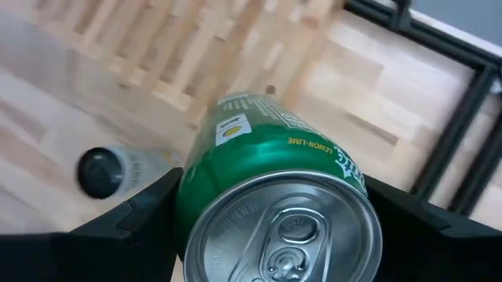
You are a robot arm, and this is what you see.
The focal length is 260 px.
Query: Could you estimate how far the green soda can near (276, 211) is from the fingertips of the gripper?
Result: About 4.4 cm.
